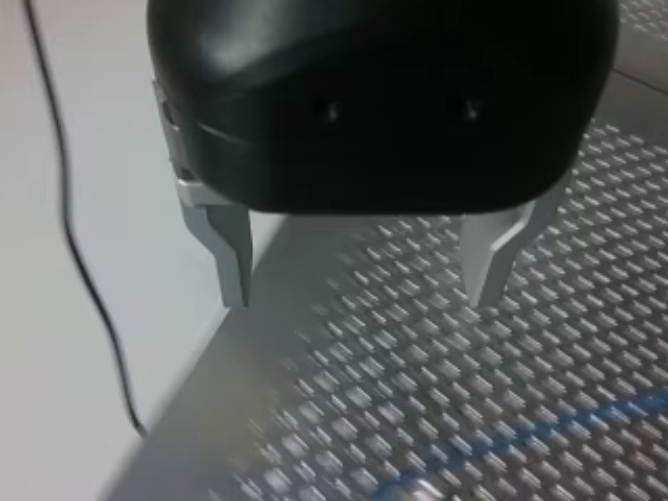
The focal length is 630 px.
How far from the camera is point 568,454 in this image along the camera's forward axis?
14.01 inches

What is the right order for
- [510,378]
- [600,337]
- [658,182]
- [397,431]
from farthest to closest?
1. [658,182]
2. [600,337]
3. [510,378]
4. [397,431]

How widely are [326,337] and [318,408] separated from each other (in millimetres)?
42

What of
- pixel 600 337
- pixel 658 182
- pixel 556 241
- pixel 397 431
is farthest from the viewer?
pixel 658 182

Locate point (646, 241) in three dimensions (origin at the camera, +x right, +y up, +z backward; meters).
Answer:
(0.214, 0.006, -0.447)

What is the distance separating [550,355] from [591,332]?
3.5 centimetres

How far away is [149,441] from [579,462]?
0.765ft

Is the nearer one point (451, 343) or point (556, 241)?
point (451, 343)

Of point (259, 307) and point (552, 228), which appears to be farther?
point (552, 228)

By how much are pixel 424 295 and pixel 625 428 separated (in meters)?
0.136

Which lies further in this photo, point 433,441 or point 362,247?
point 362,247

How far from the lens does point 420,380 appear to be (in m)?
0.361

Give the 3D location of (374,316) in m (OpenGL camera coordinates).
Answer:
(0.024, -0.039, -0.376)

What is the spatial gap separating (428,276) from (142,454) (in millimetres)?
197

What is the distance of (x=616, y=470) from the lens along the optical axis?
0.356 metres

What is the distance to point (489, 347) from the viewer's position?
38.0cm

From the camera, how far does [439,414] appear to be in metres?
0.353

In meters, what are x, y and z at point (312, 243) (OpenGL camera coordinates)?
(-0.014, 0.005, -0.394)

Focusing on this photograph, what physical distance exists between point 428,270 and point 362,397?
0.316ft

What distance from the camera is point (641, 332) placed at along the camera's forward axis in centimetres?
40.7

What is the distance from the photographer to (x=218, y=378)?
1.110ft

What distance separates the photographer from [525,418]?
0.361 meters

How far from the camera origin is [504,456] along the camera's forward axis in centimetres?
34.8
